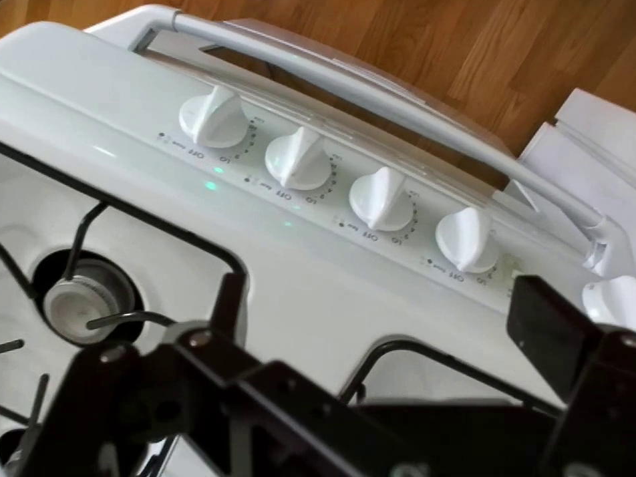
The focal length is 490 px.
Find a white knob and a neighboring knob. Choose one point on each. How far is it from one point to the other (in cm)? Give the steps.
White knob: at (213, 120), depth ≈ 34.8 cm
Neighboring knob: at (296, 158), depth ≈ 34.5 cm
Offset in the image plane ≈ 6.5 cm
Depth offset = 34.8 − 34.5 = 0.3 cm
Total distance = √(offset in the image plane² + depth offset²) = √(6.5² + 0.3²) = 6.5 cm
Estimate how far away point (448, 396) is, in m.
0.37
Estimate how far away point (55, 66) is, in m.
0.37
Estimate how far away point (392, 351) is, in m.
0.35
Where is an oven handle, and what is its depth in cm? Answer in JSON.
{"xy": [129, 30], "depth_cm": 44.0}
